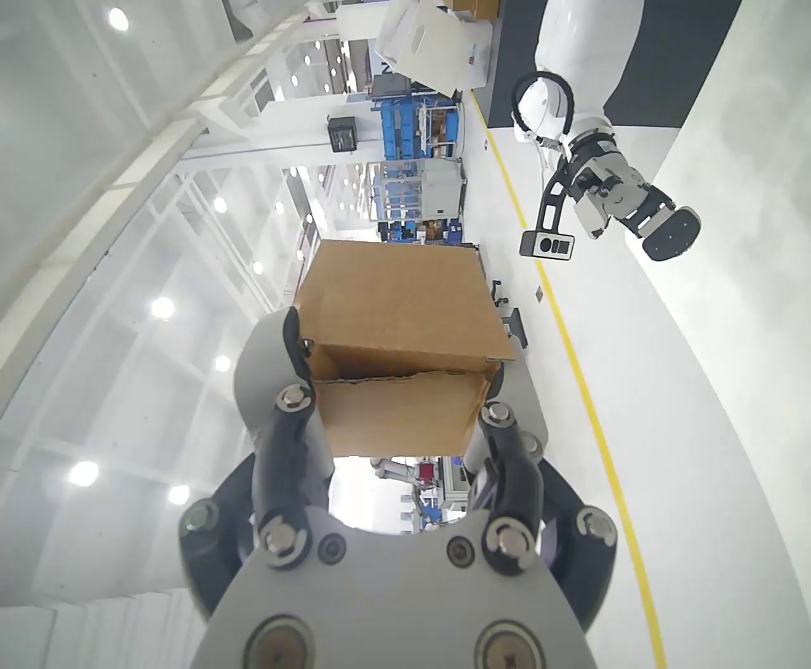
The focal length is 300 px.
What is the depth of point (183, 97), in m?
6.06
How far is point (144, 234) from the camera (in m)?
5.55
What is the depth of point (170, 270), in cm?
614.8
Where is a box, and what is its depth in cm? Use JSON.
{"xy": [403, 328], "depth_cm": 11.1}
